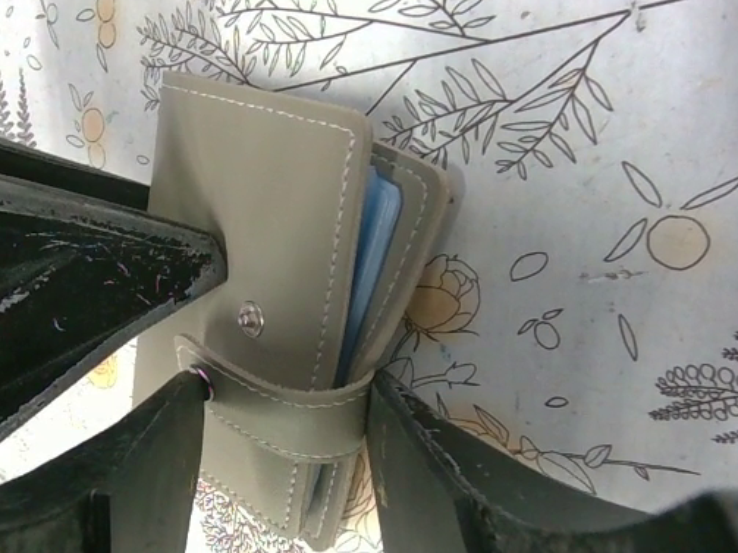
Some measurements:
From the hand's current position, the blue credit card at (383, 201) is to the right.
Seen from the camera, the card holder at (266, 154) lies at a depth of 5 inches.
